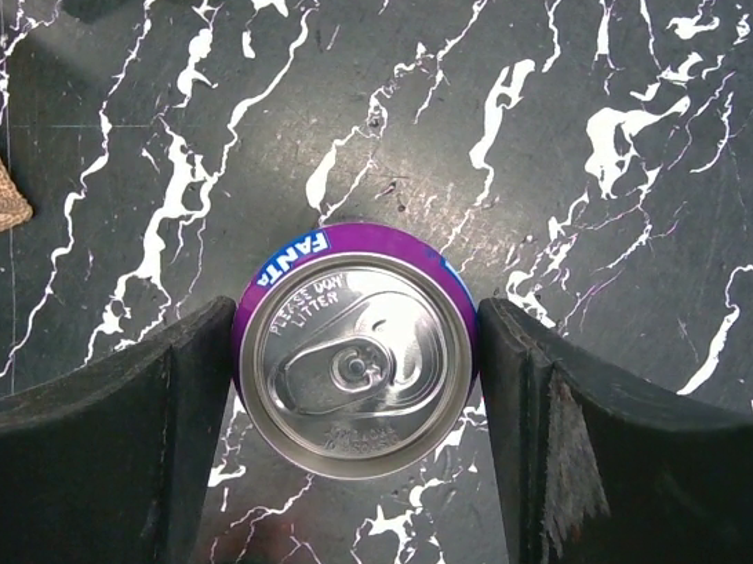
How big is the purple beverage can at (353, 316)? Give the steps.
True size: about 6.0 cm
Opposite edges: (351, 223), (357, 477)
Size in the image = sqrt((357 - 351)^2 + (477 - 223)^2) = 254 px
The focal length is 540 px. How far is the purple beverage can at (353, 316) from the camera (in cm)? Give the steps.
Depth = focal length * true size / size in the image = 540 * 6.0 / 254 = 12.8 cm
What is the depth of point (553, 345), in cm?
10.5
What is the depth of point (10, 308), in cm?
22.8
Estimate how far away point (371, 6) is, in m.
0.230
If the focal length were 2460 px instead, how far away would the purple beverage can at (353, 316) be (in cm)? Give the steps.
Depth = focal length * true size / size in the image = 2460 * 6.0 / 254 = 58.1 cm
